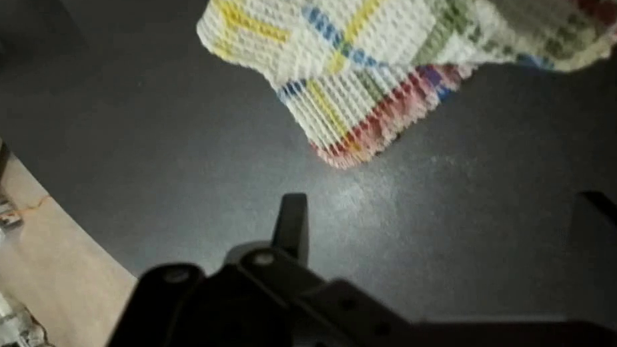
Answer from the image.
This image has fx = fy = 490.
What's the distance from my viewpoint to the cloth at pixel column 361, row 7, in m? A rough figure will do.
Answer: ~0.19 m
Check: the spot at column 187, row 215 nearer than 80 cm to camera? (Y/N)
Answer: Y
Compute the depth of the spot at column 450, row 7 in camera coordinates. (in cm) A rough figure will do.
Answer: ~16 cm
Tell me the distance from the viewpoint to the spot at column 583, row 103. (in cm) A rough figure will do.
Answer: ~17 cm
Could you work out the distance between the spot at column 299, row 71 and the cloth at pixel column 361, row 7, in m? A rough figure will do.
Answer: ~0.05 m
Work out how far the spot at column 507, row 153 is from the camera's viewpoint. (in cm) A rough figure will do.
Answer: ~20 cm
